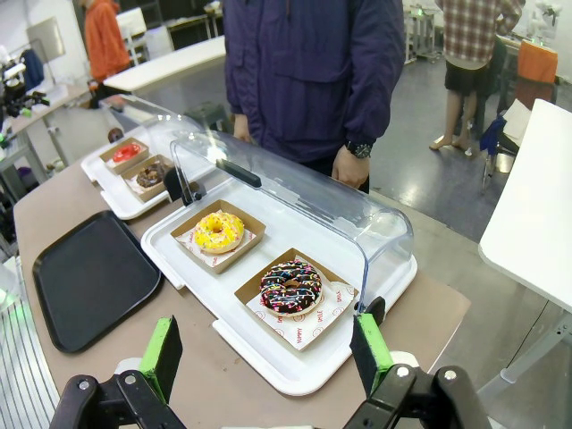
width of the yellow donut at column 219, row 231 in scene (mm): 93
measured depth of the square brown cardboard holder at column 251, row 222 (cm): 60.6
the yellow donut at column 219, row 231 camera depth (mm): 610
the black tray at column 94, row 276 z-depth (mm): 576
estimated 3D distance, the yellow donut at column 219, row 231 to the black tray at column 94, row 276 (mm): 284
